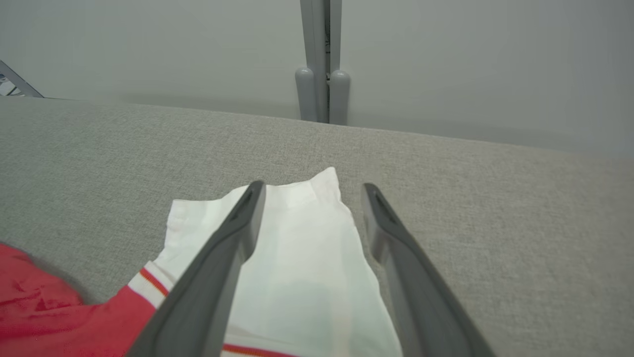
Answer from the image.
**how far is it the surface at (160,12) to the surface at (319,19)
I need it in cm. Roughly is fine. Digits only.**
29

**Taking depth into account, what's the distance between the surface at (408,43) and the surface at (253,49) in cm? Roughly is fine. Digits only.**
28

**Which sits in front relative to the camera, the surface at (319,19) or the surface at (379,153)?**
surface at (379,153)

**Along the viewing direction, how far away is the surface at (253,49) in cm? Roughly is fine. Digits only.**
46

